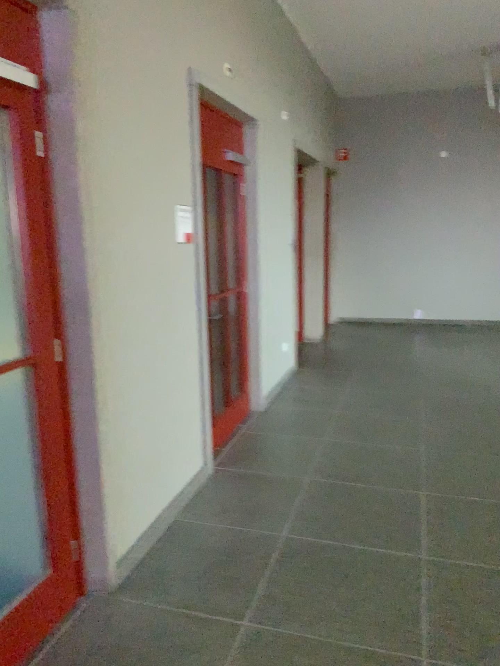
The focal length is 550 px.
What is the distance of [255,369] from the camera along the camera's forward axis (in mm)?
4727

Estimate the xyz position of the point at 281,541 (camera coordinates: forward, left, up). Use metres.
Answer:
(2.80, -0.16, -1.09)

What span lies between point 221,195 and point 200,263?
2.82 feet

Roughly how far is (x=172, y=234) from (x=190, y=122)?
2.22 ft

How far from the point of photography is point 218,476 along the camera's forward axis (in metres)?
3.55

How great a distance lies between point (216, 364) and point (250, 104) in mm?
1987

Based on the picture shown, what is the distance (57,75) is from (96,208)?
0.50m

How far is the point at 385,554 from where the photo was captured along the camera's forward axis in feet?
8.75

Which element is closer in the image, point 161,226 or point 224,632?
point 224,632

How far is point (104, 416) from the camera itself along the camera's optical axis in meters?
2.39

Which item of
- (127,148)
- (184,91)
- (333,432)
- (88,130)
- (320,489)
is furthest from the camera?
(333,432)

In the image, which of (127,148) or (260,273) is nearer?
(127,148)

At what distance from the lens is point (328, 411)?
477 cm

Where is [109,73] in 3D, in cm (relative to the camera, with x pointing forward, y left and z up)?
(234, 59, 107)

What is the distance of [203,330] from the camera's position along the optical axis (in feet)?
11.2

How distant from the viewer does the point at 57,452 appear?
86.1 inches

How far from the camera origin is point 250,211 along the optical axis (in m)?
4.41

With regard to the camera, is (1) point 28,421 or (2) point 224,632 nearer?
(1) point 28,421

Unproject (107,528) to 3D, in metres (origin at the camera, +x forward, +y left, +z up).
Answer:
(2.42, 0.62, -0.89)

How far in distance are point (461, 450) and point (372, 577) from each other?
1703 mm

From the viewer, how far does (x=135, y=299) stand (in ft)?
8.64

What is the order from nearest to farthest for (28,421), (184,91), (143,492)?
(28,421), (143,492), (184,91)

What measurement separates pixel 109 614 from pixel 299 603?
79 cm
